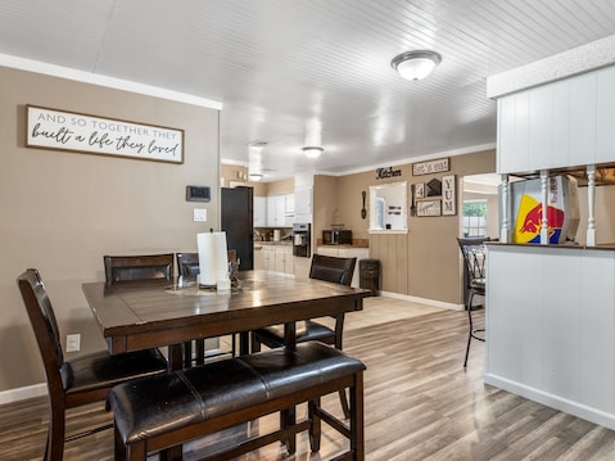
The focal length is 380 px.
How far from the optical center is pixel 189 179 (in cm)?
344

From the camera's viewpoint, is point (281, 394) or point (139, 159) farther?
point (139, 159)

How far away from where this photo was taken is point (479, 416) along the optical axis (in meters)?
2.40

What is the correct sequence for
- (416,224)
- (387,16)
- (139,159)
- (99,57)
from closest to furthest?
(387,16), (99,57), (139,159), (416,224)

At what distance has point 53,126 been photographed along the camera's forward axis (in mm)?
2843

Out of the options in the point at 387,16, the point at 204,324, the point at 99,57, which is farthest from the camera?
the point at 99,57

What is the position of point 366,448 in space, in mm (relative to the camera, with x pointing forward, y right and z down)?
(2055, 322, 1180)

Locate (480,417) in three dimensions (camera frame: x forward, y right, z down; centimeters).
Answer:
(238, 110, 119)

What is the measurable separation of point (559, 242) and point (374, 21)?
1903mm

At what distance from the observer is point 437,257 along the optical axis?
5892mm

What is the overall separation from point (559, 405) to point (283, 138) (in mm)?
4000

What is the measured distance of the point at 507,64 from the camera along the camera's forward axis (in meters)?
2.73

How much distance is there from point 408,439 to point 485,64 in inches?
102

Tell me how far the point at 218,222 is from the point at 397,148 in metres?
3.14

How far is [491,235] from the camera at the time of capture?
25.7ft

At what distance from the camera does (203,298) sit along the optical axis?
1773 mm

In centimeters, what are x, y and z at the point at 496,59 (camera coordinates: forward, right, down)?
(266, 134, -121)

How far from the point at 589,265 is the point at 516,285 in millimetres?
493

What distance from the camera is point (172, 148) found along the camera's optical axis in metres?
3.34

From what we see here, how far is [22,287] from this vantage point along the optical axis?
1.54 metres

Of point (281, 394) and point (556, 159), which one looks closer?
point (281, 394)

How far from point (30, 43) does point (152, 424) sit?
2562mm

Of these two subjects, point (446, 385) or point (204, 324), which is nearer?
point (204, 324)
